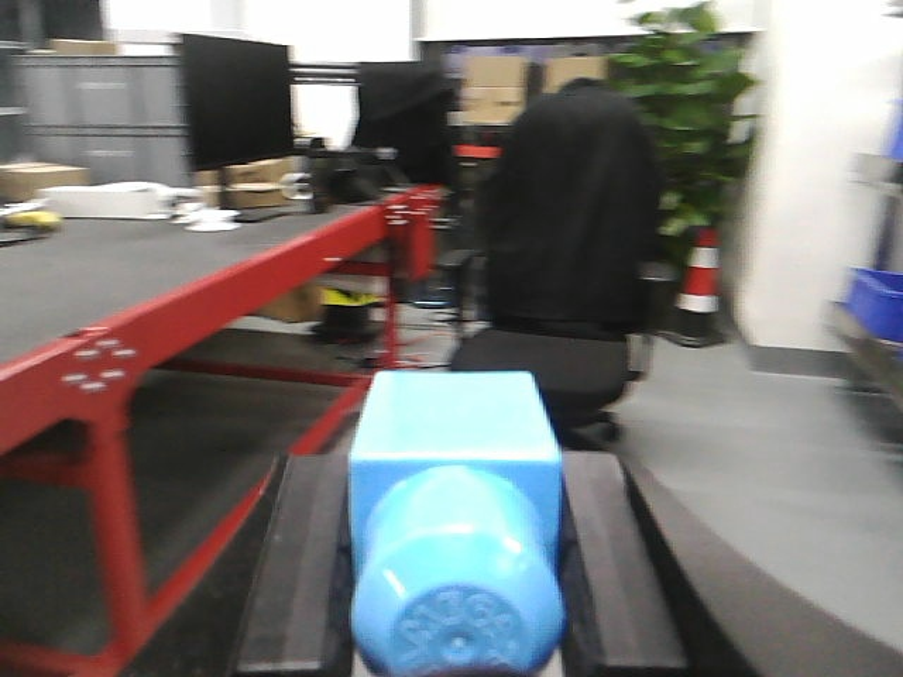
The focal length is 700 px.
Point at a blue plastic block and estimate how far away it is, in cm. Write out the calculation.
Location: (455, 450)
Opposite edges: (350, 523), (560, 521)
Size in the image = sqrt((560 - 350)^2 + (523 - 521)^2) = 210 px
True size: about 2.9 cm
Depth = focal length * true size / size in the image = 700 * 2.9 / 210 = 9.7 cm
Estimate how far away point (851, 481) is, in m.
2.051
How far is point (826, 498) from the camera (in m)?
1.971
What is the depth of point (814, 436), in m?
2.296
